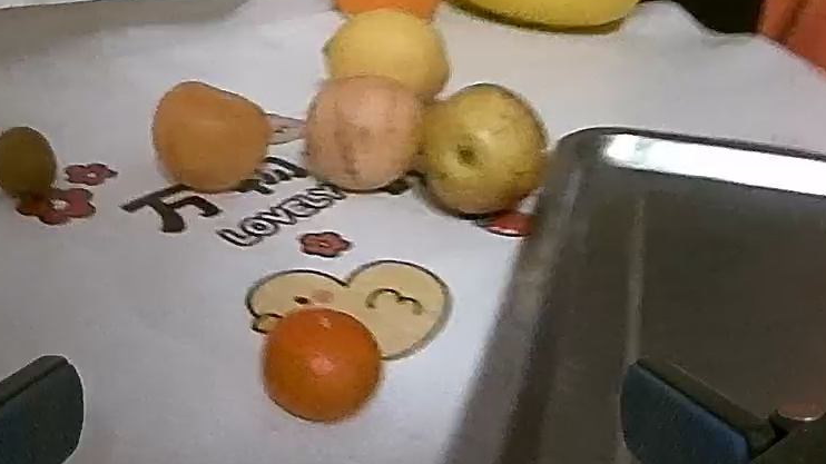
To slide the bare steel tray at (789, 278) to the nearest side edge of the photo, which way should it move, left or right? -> right
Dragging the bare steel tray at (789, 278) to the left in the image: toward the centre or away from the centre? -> toward the centre
